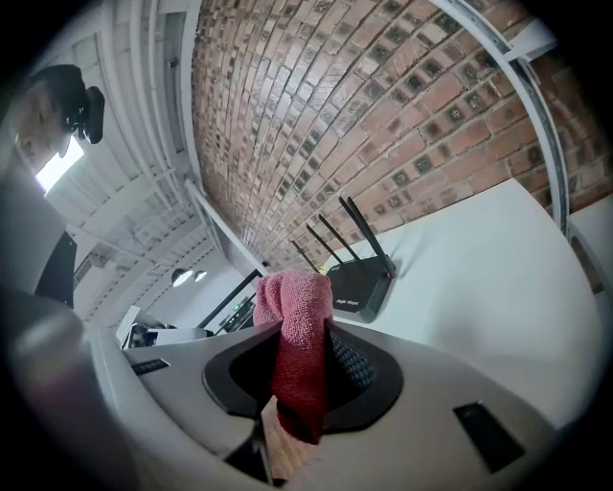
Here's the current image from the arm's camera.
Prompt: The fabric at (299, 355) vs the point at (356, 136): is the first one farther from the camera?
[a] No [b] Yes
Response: [a] No

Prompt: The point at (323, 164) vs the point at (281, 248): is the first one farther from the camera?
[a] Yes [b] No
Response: [b] No

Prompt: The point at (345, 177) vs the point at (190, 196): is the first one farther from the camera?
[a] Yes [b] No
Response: [b] No

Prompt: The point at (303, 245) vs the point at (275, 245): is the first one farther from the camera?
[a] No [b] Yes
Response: [a] No

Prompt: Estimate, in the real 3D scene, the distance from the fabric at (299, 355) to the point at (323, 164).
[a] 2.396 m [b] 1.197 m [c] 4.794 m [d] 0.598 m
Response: [d] 0.598 m

